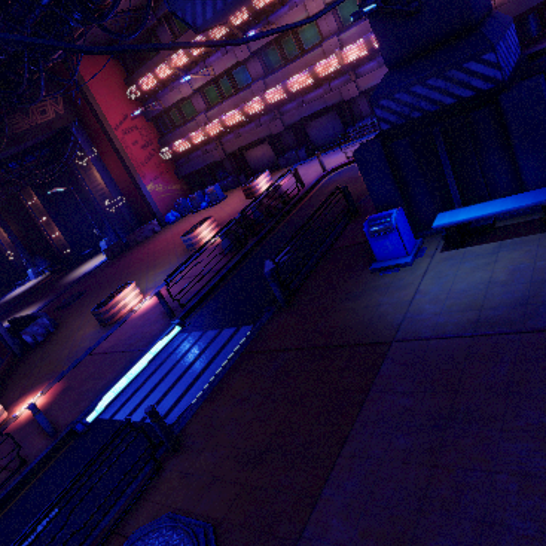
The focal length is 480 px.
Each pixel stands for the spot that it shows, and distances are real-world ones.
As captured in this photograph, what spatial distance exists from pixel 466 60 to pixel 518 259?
4.38 metres

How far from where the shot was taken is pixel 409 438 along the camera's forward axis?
23.2 feet

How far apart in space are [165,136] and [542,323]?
103 feet

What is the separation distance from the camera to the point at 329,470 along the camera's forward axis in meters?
7.10

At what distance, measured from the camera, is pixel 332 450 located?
24.5 ft

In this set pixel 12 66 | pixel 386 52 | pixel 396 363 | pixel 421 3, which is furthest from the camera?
pixel 12 66

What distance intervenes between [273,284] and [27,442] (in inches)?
322

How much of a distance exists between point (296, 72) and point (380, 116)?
1761cm

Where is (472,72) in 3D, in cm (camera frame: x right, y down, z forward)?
(412, -424, 1102)

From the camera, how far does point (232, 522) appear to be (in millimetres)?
6922

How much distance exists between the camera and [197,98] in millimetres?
32344

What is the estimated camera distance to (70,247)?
129 feet

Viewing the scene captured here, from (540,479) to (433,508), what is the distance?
120 cm

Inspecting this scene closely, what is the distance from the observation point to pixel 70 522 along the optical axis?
8.78 meters

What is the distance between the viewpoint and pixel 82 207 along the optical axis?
37.0 metres

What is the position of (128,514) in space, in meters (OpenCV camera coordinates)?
(-2.59, 4.30, 8.02)

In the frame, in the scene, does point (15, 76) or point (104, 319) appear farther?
point (15, 76)

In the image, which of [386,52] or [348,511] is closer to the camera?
[348,511]

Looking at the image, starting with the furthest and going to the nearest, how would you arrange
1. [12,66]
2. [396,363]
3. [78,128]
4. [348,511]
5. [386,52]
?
[78,128], [12,66], [386,52], [396,363], [348,511]

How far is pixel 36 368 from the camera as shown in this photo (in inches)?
714

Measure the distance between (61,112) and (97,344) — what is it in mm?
20835

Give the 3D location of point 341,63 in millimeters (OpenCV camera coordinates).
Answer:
(3370, -10968, 26302)

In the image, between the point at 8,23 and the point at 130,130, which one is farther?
the point at 130,130
